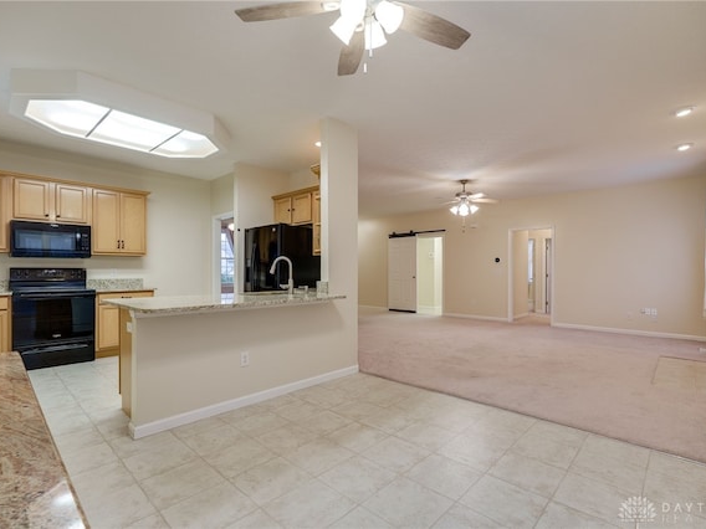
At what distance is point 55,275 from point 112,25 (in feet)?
11.8

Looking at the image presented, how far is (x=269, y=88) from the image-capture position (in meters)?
2.98

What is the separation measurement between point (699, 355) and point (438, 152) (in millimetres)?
4305

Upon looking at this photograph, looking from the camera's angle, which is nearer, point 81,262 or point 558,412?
point 558,412

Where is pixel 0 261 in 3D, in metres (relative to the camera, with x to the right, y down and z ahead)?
(-4.10, -0.04, 4.23)

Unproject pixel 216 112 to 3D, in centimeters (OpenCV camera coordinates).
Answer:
(-130, -145, 343)

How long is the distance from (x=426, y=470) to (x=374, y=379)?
1.66 metres

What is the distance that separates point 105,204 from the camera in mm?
4822

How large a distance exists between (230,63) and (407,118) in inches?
67.1

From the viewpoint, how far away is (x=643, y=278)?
5967mm

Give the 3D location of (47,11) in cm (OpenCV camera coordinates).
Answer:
(-178, -148, 212)

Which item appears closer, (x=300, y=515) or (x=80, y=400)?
(x=300, y=515)

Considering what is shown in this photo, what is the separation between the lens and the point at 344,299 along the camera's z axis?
384 cm

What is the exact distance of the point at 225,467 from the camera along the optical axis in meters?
2.13

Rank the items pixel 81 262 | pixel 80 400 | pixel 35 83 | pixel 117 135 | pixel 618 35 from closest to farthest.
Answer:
pixel 618 35, pixel 35 83, pixel 80 400, pixel 117 135, pixel 81 262

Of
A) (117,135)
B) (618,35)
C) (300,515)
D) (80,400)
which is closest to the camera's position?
(300,515)

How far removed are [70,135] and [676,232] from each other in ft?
27.6

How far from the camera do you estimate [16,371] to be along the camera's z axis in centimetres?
111

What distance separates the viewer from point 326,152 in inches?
142

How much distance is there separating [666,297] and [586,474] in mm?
5395

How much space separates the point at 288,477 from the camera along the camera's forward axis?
6.64ft

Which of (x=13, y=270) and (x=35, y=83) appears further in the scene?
(x=13, y=270)

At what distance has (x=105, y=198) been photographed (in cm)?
481
